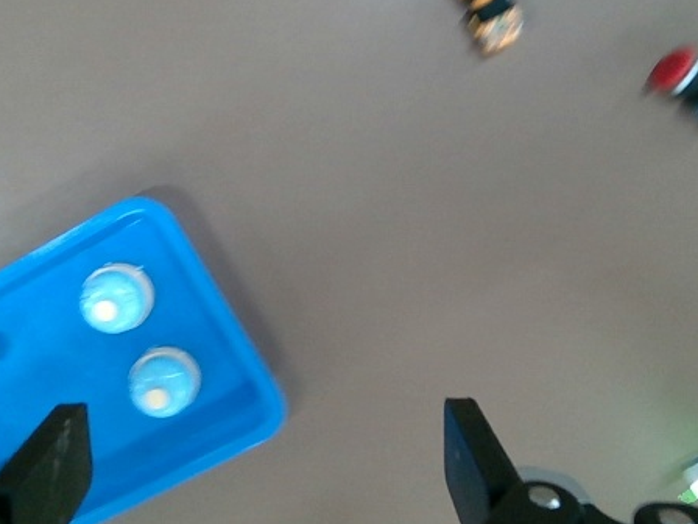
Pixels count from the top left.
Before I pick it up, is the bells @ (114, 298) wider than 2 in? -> yes
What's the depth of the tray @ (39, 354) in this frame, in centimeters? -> roughly 59.2 cm
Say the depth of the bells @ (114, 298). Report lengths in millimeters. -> roughly 541 mm
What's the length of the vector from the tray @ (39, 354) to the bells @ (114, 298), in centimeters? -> roughly 12.3 cm
